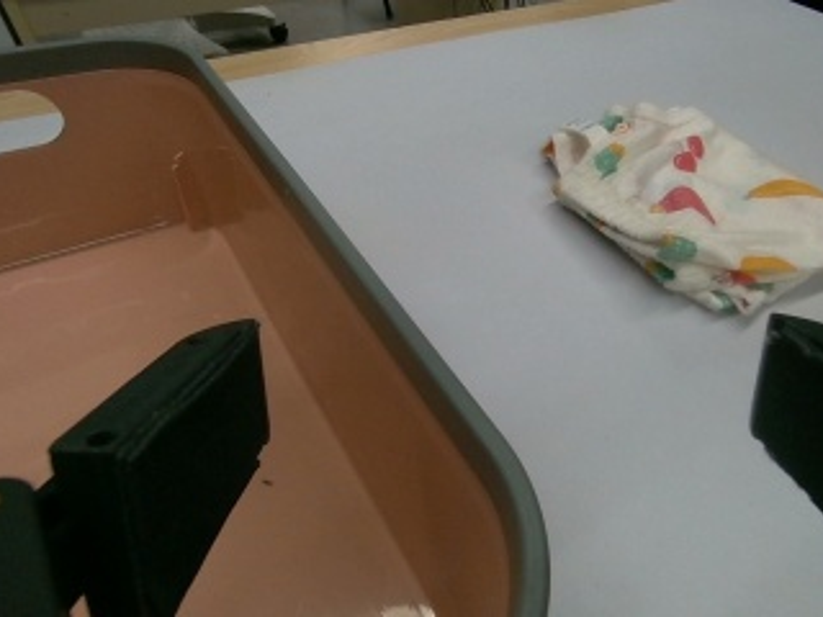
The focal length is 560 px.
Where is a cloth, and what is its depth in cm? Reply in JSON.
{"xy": [729, 227], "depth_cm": 28.6}
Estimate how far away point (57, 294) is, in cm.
24.0
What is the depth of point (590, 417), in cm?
21.6
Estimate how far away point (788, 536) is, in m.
0.19
